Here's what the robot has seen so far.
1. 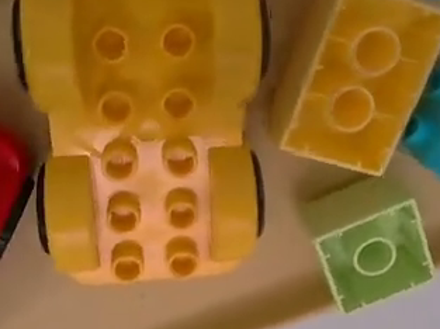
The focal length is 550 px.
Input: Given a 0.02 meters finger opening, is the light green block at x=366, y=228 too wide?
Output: Yep.
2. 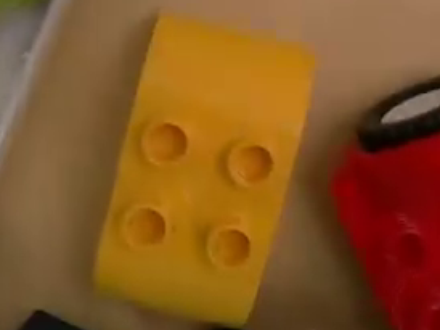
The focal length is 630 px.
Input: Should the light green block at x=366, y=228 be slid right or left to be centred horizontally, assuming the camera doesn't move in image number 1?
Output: Left.
